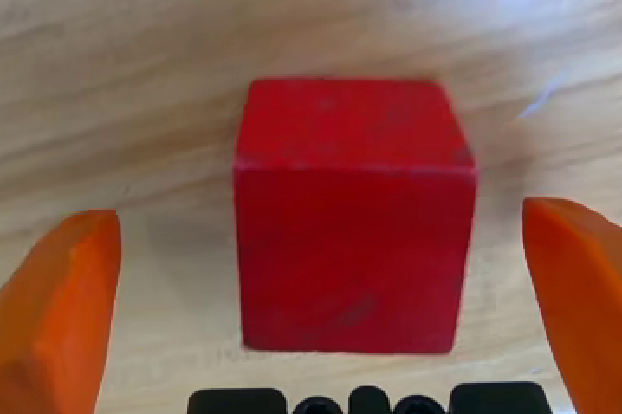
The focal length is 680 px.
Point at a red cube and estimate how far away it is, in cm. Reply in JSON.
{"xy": [354, 213], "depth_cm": 11.1}
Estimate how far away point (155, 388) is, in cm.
19.2
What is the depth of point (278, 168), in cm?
10.8
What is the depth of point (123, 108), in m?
0.149
